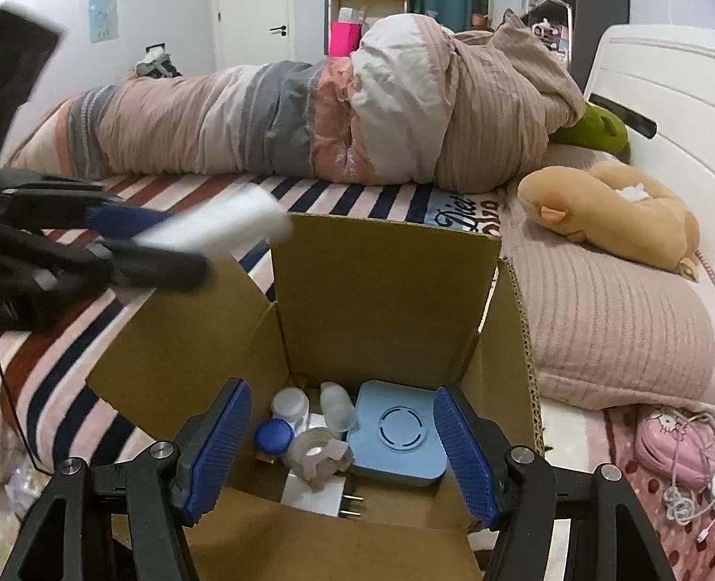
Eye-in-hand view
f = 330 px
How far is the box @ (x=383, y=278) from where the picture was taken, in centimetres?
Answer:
21.6 cm
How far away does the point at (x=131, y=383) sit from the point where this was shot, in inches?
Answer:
5.2 in
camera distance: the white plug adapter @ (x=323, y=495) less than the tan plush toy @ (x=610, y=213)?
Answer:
yep
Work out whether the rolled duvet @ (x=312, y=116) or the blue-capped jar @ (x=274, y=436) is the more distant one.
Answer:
the rolled duvet
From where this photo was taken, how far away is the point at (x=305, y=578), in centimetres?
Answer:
8.0 cm
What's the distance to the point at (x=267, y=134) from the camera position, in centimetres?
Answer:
57.8 cm
